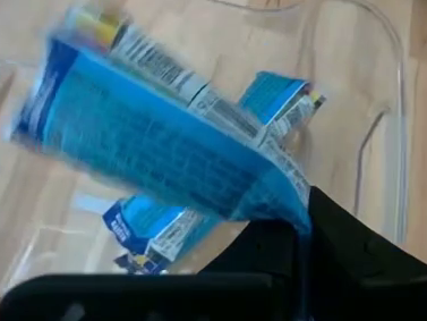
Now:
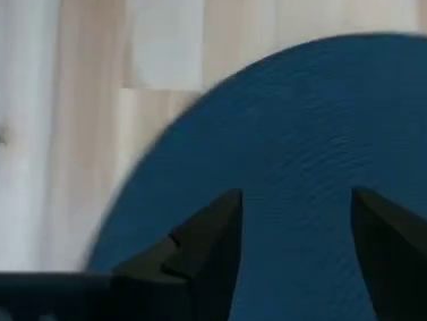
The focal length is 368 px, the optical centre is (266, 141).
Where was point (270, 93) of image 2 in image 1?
out of view
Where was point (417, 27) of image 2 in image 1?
out of view
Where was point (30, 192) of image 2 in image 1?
out of view
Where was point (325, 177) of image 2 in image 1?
out of view
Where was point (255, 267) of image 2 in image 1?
out of view
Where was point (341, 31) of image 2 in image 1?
out of view
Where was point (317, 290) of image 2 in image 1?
out of view
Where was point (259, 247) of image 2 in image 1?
out of view
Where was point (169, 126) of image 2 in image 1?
out of view
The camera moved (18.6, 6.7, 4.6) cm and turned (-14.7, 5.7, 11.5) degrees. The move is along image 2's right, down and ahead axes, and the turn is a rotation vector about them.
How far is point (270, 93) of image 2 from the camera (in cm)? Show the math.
Same point in image 1: out of view, so can't triangulate
Depth by eye ≈ 21.6 cm
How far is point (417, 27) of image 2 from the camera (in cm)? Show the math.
Same point in image 1: out of view, so can't triangulate
Depth by eye ≈ 24.0 cm
